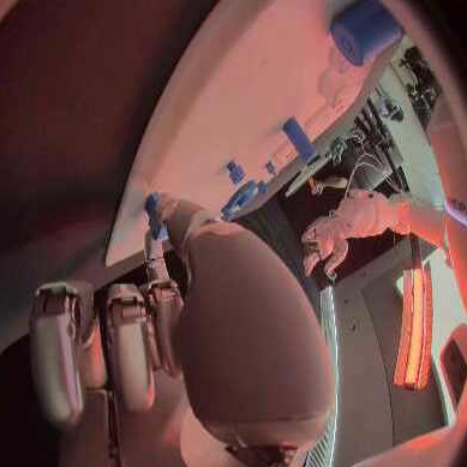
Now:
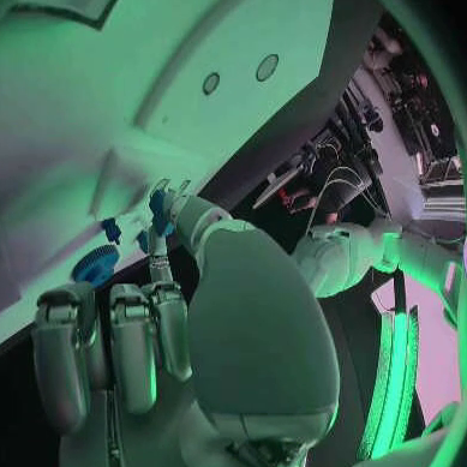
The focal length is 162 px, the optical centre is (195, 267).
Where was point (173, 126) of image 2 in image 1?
[311, 127]
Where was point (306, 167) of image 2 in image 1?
[335, 156]
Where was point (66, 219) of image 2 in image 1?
[272, 150]
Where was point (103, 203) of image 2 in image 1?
[283, 150]
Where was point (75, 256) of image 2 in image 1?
[248, 178]
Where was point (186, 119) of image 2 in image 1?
[314, 126]
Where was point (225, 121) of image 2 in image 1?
[319, 127]
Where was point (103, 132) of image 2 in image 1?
[302, 123]
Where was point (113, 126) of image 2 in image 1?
[304, 122]
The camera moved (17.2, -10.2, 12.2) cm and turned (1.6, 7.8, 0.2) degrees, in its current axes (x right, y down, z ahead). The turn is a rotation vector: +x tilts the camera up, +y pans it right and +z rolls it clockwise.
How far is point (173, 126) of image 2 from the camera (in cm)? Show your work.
Match in image 1: (311, 127)
Lens distortion: too large to triangulate
Depth by eye ≈ 8.7 cm
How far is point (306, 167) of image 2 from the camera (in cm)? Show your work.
Match in image 1: (335, 156)
Lens distortion: too large to triangulate
Depth by eye ≈ 102.0 cm
